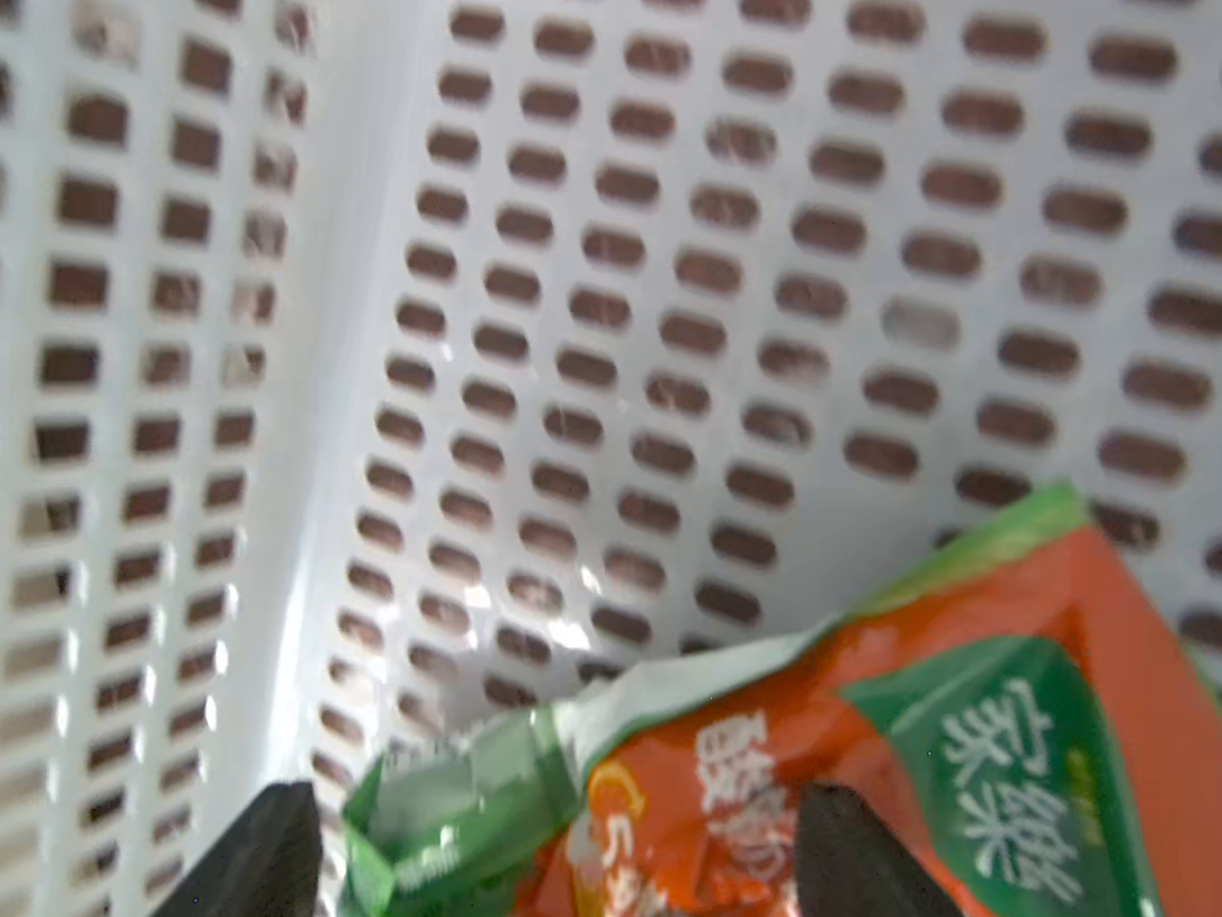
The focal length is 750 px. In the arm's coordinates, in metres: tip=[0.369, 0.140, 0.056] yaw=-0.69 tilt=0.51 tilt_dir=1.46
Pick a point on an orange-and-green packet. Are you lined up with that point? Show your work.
Orange-and-green packet: pixel (572, 906)
Going straight down, the gripper lands at: (595, 745)
Error right in the image ≈ -0.002 m
Error up in the image ≈ -0.020 m
Image right, in the arm's axes = (cos(yaw), sin(yaw)) = (cos(-0.69), sin(-0.69)) = (0.771, -0.637)
Image up, in the arm's axes = (-sin(yaw), cos(yaw)) = (0.637, 0.771)
Move = error right × image right + error up × image up = -0.002 × (0.771, -0.637) + (-0.020) × (0.637, 0.771) = (-0.014, -0.014) m
Target = tip + move = (0.369, 0.140) + (-0.014, -0.014) = (0.355, 0.126) m
Length of the move = √((-0.014)² + (-0.014)²) = 0.01980 m
Lined up (within 0.02 m)? 0.01980 < 0.02, so yes
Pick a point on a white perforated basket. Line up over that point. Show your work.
White perforated basket: pixel (304, 240)
Going straight down, the gripper lands at: (595, 745)
Error right in the image ≈ -0.050 m
Error up in the image ≈ 0.074 m
Image right, in the arm's axes = (cos(yaw), sin(yaw)) = (cos(-0.69), sin(-0.69)) = (0.771, -0.637)
Image up, in the arm's axes = (-sin(yaw), cos(yaw)) = (0.637, 0.771)
Move = error right × image right + error up × image up = -0.050 × (0.771, -0.637) + 0.074 × (0.637, 0.771) = (0.009, 0.089) m
Target = tip + move = (0.369, 0.140) + (0.009, 0.089) = (0.378, 0.229) m
Length of the move = √(0.009² + 0.089²) = 0.089 m
Lined up to begin with (within 0.02 m)? 0.089 ≥ 0.02, so no
